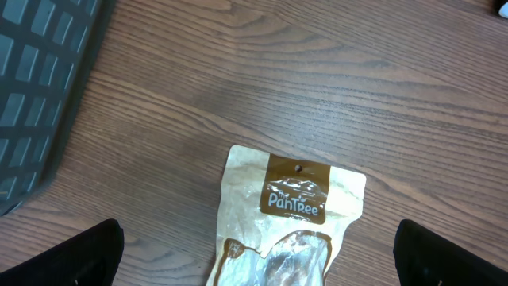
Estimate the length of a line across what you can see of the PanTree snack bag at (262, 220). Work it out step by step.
True size: about 13.9 cm
Edge pixels: (218, 214), (344, 233)
Size in the image = sqrt((344 - 218)^2 + (233 - 214)^2) = 127 px
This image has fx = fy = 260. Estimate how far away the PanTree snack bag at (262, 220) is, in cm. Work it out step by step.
Depth = focal length * true size / size in the image = 260 * 13.9 / 127 = 28.5 cm
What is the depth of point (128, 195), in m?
0.290
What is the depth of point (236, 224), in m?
0.273
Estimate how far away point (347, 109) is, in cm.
28.8
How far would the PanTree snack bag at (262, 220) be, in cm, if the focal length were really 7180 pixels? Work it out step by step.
Depth = focal length * true size / size in the image = 7180 * 13.9 / 127 = 785.8 cm
